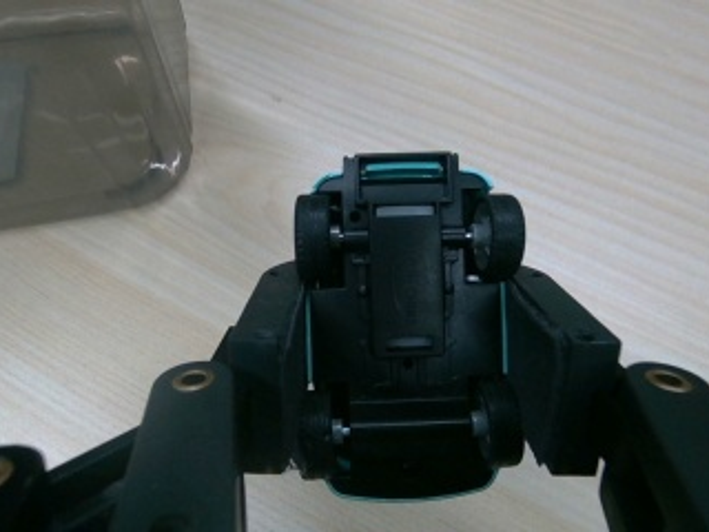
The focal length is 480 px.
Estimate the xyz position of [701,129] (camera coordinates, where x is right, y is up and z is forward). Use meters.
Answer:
(0.171, 0.067, 0.234)

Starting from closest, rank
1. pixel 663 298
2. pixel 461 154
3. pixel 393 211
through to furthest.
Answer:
pixel 393 211, pixel 663 298, pixel 461 154

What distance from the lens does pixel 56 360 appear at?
0.181m

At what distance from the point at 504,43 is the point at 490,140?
67mm

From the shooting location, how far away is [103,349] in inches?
7.22

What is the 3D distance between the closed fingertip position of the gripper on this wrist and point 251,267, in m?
0.101

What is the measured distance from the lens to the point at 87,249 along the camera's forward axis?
0.200 m

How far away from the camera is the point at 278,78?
0.242m

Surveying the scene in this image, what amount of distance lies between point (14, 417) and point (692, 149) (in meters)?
0.310

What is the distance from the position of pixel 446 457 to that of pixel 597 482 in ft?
0.362

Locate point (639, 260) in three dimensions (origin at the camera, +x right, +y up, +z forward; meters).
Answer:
(0.121, 0.002, 0.203)

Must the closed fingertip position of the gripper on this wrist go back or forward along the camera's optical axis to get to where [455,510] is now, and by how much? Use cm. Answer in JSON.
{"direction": "forward", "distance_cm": 5.0}

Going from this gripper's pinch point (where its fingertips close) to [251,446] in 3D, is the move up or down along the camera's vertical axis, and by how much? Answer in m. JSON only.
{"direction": "down", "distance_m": 0.022}

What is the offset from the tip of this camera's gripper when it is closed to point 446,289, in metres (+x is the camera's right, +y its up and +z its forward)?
(0.008, 0.002, -0.018)

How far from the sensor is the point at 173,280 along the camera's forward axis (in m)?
0.195

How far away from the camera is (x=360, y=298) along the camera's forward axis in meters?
0.094

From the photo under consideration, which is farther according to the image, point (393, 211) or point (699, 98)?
point (699, 98)

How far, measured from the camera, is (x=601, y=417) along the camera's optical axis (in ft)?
0.241

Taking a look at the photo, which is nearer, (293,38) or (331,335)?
(331,335)

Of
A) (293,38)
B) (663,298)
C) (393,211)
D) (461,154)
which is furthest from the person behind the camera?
(293,38)

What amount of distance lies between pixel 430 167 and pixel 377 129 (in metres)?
0.141

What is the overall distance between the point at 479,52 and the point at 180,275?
7.42 inches

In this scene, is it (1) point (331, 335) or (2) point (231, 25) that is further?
(2) point (231, 25)

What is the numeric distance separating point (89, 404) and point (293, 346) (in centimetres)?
13.3

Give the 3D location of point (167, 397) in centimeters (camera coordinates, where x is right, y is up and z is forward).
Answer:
(-2.5, -1.8, 6.5)

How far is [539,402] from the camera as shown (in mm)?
79

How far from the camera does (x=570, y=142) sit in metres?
0.228
